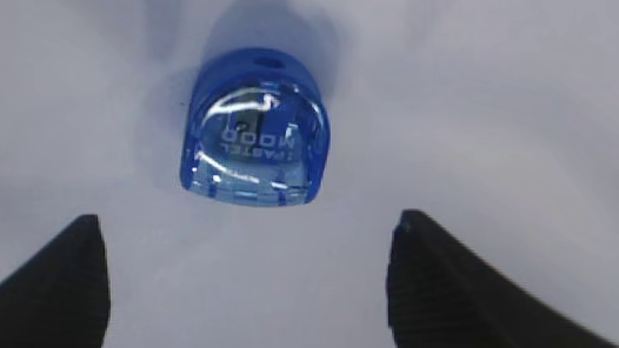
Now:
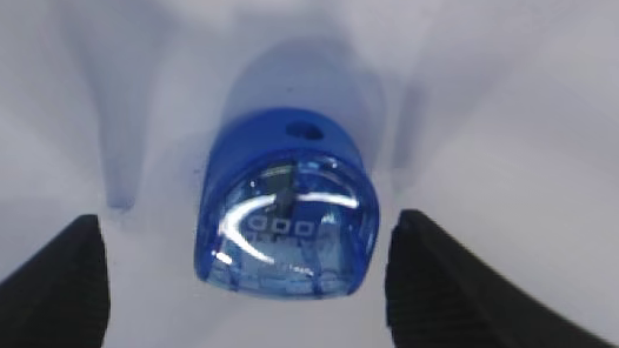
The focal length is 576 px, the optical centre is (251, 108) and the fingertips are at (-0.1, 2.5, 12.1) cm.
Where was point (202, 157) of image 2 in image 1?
[185, 91]
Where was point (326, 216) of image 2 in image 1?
[286, 132]
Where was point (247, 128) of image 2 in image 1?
[222, 64]
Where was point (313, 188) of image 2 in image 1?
[275, 107]
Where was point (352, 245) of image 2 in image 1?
[308, 156]
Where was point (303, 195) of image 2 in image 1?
[266, 113]
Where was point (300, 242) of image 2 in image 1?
[264, 152]
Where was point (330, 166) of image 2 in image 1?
[289, 89]
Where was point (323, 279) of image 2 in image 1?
[287, 192]
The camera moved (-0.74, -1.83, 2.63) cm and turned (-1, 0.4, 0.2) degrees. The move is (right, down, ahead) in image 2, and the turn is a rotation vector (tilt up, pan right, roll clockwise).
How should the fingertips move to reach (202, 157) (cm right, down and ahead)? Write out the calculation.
Match in image 1: (185, 91)
Lens distortion: small
With the camera's turn undone = (185, 91) rotated by (1, -0.4, -0.2) degrees = (181, 81)
Shift in y = 81 - 157 = -76 px
Pixels from centre = 81 - 108 = -27 px
Depth = (focal length · move down - pixels from centre · move ahead) / shift = (576 · (-1.83) - (-27) · 2.63) / (-76) = (-1054.08 - (-71.01)) / (-76) = -983.07 / (-76) = 12.9 cm
Right of the camera = (x - centre x) · depth / focal length = (202 - 251) · 12.9 / 576 = -1.1 cm
Down from the camera = (y - centre y) · depth / focal length = (157 - 108) · 12.9 / 576 = 1.1 cm
From the fingertips = (right, down, depth) - fingertips = (-1.1, 1.1, 12.9) - (-0.1, 2.5, 12.1) = (-1.0, -1.4, 0.8) cm
Between the fingers? maybe
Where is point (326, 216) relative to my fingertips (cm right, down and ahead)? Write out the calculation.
Match in image 1: (286, 132)
Lens distortion: small
With the camera's turn undone = (286, 132) rotated by (1, -0.4, -0.2) degrees = (282, 122)
Shift in y = 122 - 216 = -94 px
Pixels from centre = 122 - 108 = 14 px
Depth = (focal length · move down - pixels from centre · move ahead) / shift = (576 · (-1.83) - 14 · 2.63) / (-94) = (-1054.08 - 36.82) / (-94) = -1090.9 / (-94) = 11.6 cm
Right of the camera = (x - centre x) · depth / focal length = (326 - 251) · 11.6 / 576 = 1.5 cm
Down from the camera = (y - centre y) · depth / focal length = (216 - 108) · 11.6 / 576 = 2.2 cm
From the fingertips = (right, down, depth) - fingertips = (1.5, 2.2, 11.6) - (-0.1, 2.5, 12.1) = (1.6, -0.3, -0.5) cm
Between the fingers? yes
